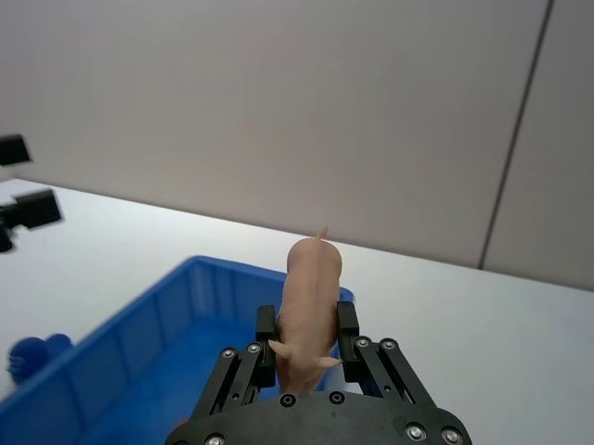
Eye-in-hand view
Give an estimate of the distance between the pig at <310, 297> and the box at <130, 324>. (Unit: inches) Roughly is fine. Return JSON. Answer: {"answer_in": 8}
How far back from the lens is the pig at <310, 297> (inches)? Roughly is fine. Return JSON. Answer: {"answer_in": 6}
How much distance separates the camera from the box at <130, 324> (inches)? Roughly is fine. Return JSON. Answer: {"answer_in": 12}
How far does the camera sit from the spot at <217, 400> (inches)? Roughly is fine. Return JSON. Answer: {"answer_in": 5}
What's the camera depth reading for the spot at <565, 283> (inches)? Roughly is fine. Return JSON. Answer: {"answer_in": 19}
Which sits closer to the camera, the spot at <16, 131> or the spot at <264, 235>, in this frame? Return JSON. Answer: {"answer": "spot at <264, 235>"}
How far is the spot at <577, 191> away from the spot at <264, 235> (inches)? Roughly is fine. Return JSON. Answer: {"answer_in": 17}
